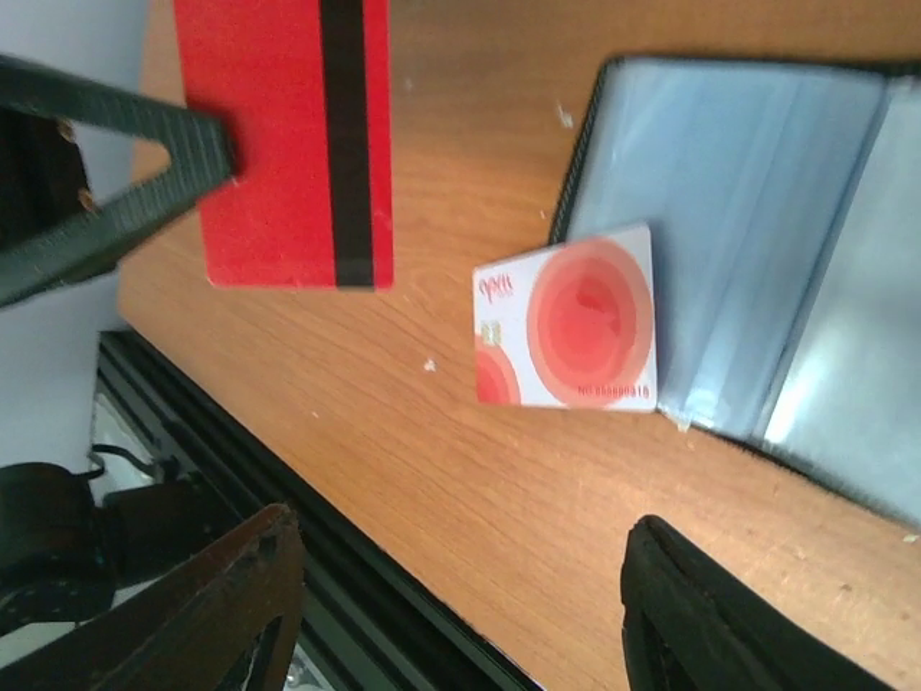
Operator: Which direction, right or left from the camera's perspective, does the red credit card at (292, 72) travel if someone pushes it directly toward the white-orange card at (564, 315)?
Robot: Right.
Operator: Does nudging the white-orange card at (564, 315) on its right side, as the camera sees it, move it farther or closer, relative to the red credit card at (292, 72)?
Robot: Closer.
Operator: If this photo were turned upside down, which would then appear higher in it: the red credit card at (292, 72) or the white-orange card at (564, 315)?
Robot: The white-orange card.
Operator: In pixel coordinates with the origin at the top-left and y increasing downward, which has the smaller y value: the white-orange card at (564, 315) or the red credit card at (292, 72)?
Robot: The red credit card.
